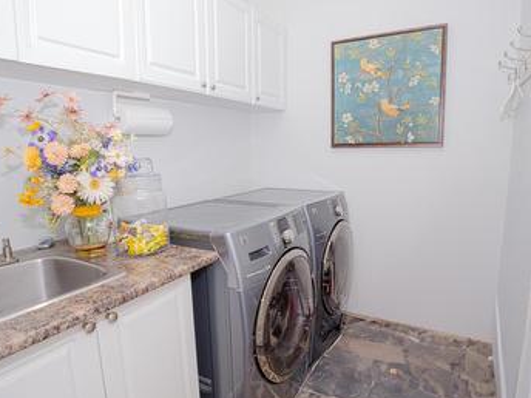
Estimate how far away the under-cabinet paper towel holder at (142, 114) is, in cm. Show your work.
Edges: (112, 115), (172, 115)
True span ≈ 32.2 cm
Apparent span = 172 − 112 = 60 px
Focal length ≈ 330 px
Depth = focal length × true span ÷ apparent span = 330 × 32.2 ÷ 60 = 177.1 cm
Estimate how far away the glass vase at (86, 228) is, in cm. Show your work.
Edges: (88, 204), (88, 257)
True span ≈ 22.0 cm
Apparent span = 257 − 204 = 53 px
Depth = focal length × true span ÷ apparent span = 330 × 22.0 ÷ 53 = 137.0 cm
